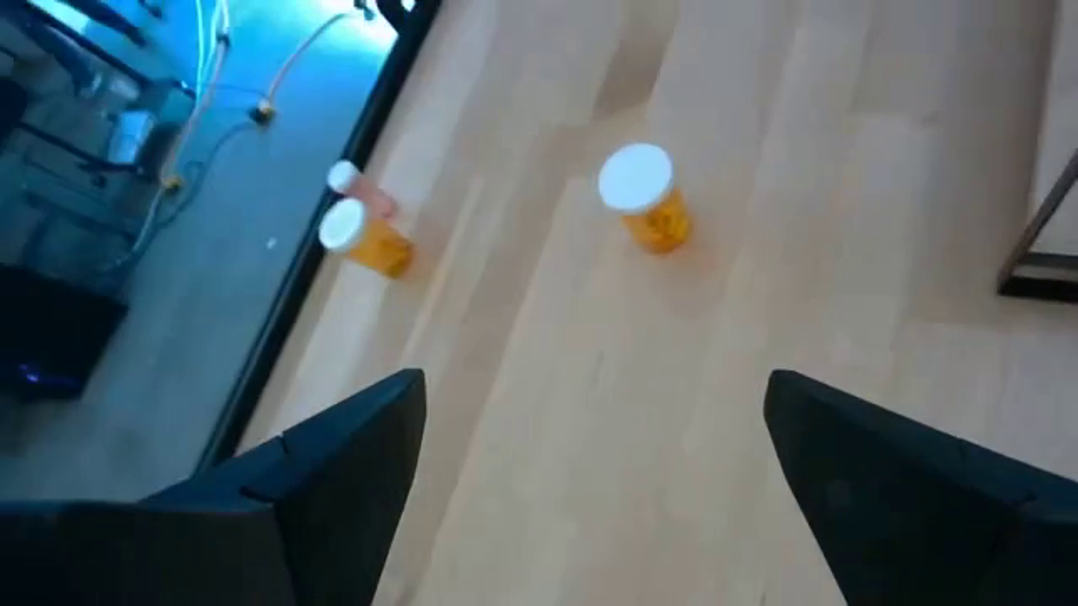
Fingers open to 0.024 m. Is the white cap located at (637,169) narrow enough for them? No
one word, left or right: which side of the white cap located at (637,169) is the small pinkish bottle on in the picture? left
